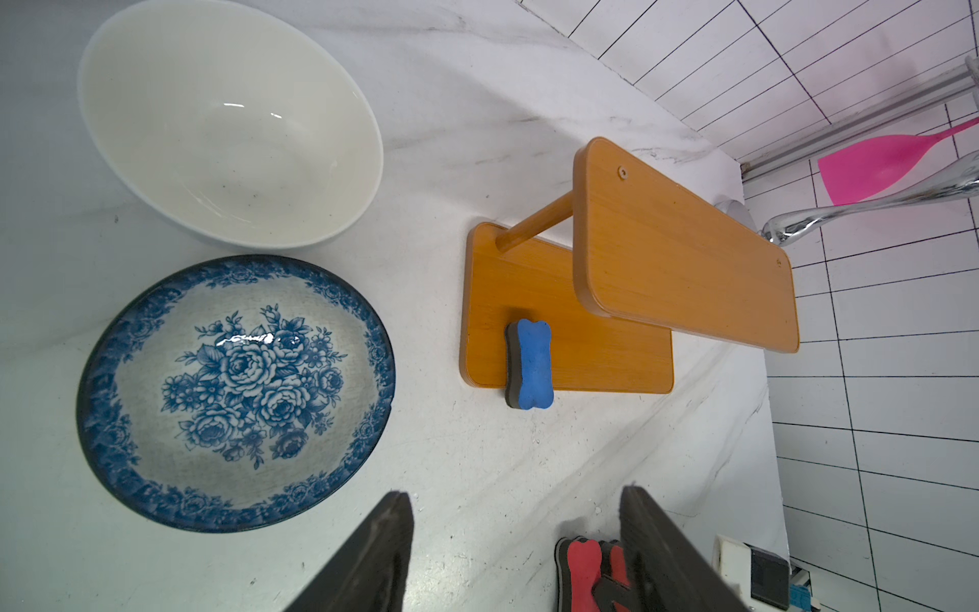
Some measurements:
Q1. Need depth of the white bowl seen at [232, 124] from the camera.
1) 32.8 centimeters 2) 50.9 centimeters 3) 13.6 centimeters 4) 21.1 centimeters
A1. 4)

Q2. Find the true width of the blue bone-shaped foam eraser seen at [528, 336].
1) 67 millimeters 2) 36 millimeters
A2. 2)

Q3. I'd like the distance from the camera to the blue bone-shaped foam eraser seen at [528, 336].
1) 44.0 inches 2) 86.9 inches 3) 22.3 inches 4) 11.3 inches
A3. 4)

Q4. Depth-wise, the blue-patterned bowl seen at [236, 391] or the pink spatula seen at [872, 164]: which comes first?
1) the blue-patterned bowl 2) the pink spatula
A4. 1)

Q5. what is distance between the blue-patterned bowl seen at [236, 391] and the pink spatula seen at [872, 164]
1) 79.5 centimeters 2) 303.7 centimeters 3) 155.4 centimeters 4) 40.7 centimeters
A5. 1)

